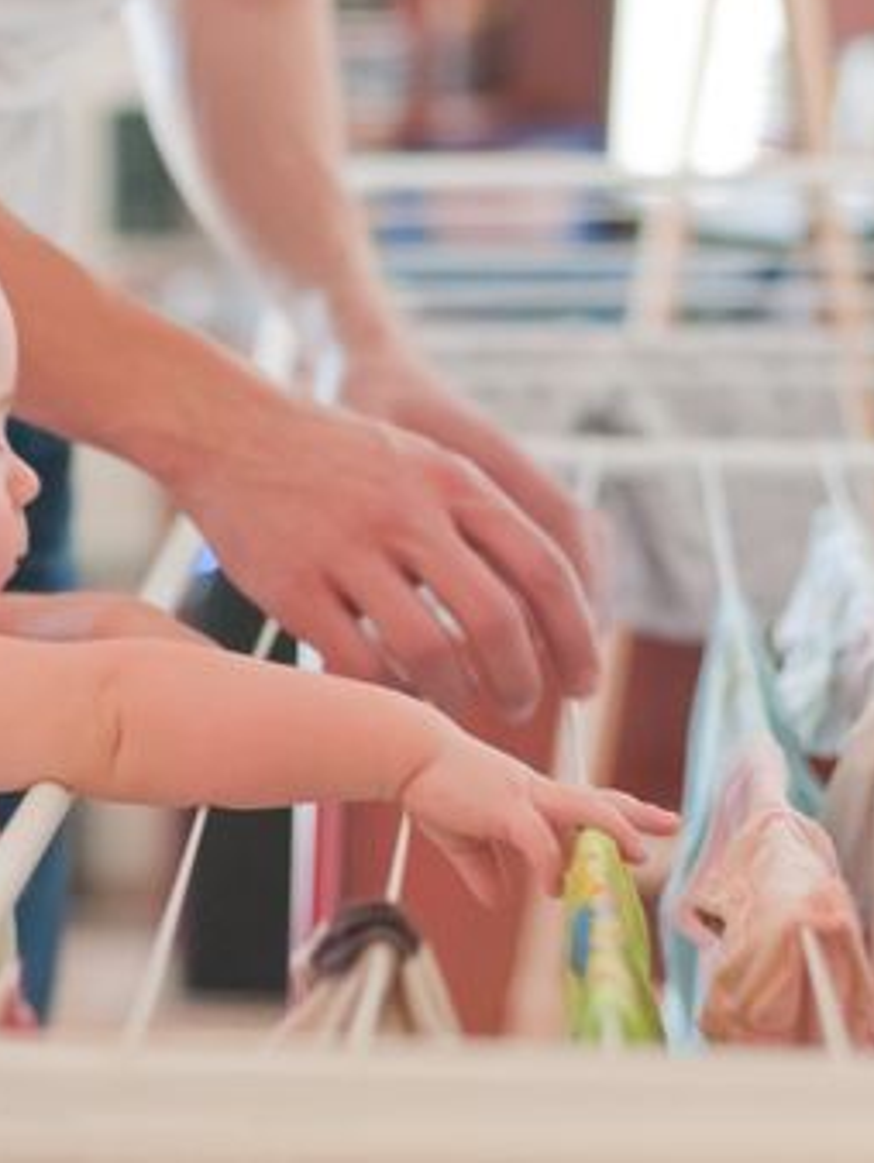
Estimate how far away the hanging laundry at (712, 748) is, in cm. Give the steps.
Edges: (747, 599), (675, 1048)
Actual size ≈ 15.5 cm
Apparent size = √((747 − 675)² + (1048 − 599)²) = 455 px
Focal length ≈ 5630 px
Distance = focal length × actual size ÷ apparent size = 5630 × 15.5 ÷ 455 = 191.8 cm
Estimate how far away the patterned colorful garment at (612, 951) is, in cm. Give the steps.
Edges: (597, 830), (617, 1047)
Actual size ≈ 6.4 cm
Apparent size = √((617 − 597)² + (1047 − 830)²) = 218 px
Distance = focal length × actual size ÷ apparent size = 5630 × 6.4 ÷ 218 = 165.3 cm
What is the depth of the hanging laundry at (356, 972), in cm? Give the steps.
Edges: (277, 1027), (459, 1026)
Actual size ≈ 5.2 cm
Apparent size = √((459 − 277)² + (1027 − 1026)²) = 182 px
Distance = focal length × actual size ÷ apparent size = 5630 × 5.2 ÷ 182 = 160.9 cm
